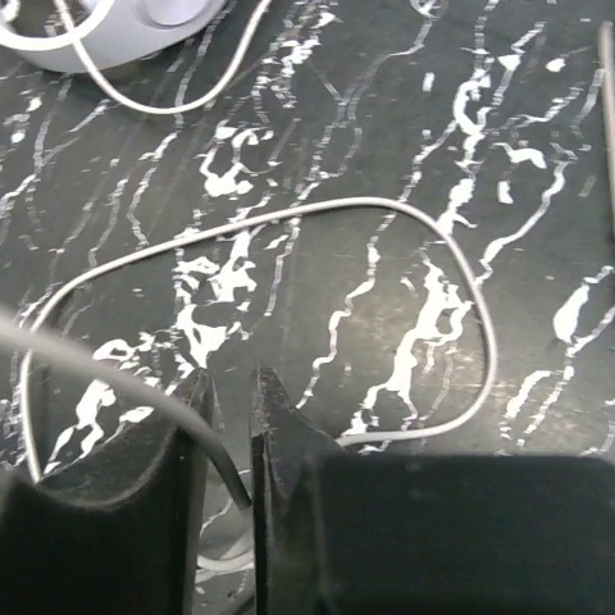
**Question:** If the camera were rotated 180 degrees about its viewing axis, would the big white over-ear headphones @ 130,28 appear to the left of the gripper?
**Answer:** No.

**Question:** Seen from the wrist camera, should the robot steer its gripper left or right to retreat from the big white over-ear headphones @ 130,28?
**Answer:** Right.

